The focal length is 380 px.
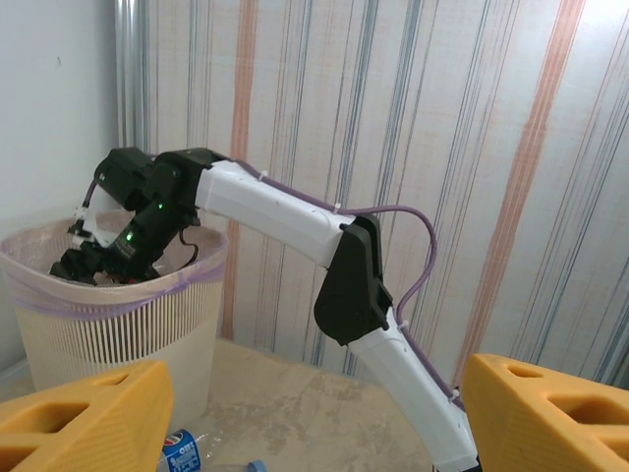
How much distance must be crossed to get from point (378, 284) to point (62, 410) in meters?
0.396

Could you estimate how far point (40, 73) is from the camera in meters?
0.678

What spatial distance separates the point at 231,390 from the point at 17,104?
2.045ft

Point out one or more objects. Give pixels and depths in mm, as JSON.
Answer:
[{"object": "pale pink bin", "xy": [108, 334], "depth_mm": 435}]

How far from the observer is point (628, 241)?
2.030 feet

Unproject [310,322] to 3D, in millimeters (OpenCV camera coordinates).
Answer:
(-1, 194, 840)

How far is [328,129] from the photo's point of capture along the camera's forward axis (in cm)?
71.5

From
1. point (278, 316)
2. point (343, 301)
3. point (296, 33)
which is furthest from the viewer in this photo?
point (278, 316)

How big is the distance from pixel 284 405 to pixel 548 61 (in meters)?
0.711

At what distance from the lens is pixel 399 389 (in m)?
0.434

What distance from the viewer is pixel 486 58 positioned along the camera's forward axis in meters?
0.609

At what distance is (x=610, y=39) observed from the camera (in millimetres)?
556

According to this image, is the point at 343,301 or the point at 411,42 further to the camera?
the point at 411,42

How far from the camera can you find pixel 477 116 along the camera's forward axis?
0.636 meters

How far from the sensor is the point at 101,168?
488 mm

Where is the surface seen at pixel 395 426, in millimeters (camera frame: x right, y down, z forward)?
(148, 336, 664)

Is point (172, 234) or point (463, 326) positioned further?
point (463, 326)

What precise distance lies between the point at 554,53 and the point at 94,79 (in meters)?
0.846
